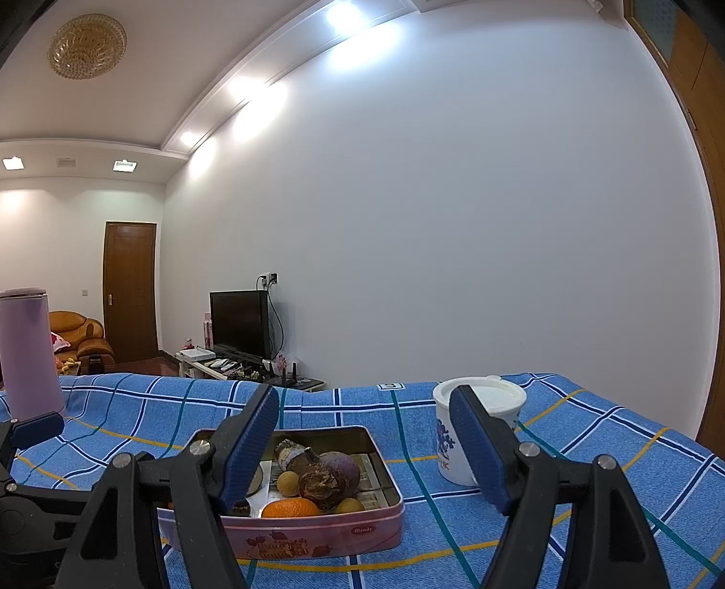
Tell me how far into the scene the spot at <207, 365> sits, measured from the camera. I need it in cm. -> It's roughly 193.4 cm from the lens.
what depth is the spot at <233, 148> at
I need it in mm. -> It's roughly 2386 mm from the lens.
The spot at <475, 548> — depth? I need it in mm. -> 148 mm from the camera.
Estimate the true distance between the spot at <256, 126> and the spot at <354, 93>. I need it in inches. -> Close to 43.3 in.
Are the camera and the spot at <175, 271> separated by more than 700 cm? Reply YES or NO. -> NO.
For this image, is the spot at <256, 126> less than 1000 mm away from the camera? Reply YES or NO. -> NO.
